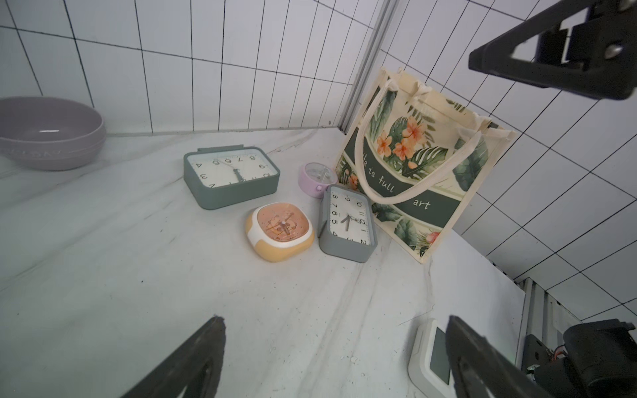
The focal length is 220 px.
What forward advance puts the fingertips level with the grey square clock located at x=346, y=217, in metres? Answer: 0.296 m
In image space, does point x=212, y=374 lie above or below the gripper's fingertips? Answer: below
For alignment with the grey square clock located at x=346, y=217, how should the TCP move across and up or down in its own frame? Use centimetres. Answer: right by 3.1 cm and down by 12.9 cm
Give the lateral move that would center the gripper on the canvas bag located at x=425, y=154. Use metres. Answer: right by 0.164 m
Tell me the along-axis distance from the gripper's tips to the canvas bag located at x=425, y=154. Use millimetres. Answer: 313 mm
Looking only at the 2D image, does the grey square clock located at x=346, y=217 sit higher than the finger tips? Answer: yes
